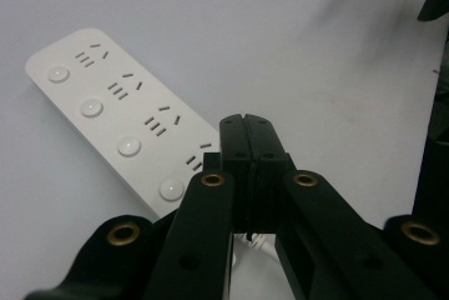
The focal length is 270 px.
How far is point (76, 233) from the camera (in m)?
0.184
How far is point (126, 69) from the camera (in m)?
0.208
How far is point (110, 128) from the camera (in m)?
0.185
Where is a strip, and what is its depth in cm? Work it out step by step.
Pixel: (115, 113)
Endpoints: (91, 144), (157, 78)
Span in the image = √((157 - 91)² + (144 - 78)²) = 93 px
Physical span ≈ 6.7 cm
Distance = focal length · physical span / span in the image = 270 · 6.7 / 93 = 19.5 cm
